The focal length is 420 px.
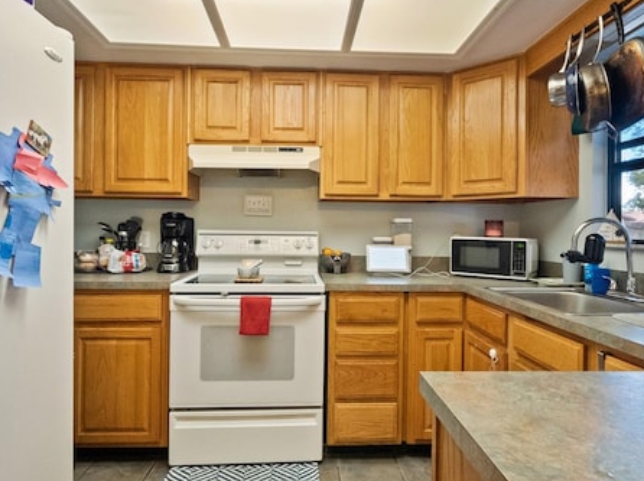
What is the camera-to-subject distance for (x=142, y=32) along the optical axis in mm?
2146

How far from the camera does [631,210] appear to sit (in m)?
2.08

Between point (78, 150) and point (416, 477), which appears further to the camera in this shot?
point (78, 150)

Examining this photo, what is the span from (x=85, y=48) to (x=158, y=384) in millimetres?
1835

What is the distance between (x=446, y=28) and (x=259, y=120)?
3.74 feet

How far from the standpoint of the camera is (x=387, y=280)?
2.33 m

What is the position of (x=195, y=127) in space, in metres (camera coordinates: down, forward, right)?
(-0.66, 2.49, -0.75)

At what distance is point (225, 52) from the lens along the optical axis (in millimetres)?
2328

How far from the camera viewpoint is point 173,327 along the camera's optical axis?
2.09 metres

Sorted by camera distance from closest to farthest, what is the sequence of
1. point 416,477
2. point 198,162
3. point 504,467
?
point 504,467, point 416,477, point 198,162

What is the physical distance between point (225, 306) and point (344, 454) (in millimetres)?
1024

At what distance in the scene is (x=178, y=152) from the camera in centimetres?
248

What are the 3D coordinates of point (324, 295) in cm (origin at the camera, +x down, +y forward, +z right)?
(29, 216, 1)

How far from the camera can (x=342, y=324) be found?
7.19ft

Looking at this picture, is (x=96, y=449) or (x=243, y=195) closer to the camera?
(x=96, y=449)

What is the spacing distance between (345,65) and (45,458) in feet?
7.51

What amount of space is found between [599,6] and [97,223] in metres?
2.90

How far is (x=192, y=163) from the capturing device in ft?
8.02

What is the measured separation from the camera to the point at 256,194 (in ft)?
9.17

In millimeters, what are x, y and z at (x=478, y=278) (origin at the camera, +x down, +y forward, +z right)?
(233, 2541, 965)

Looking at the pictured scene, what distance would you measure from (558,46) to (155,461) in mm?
2863

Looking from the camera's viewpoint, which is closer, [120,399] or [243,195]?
[120,399]

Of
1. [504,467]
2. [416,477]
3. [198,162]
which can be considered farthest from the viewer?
[198,162]
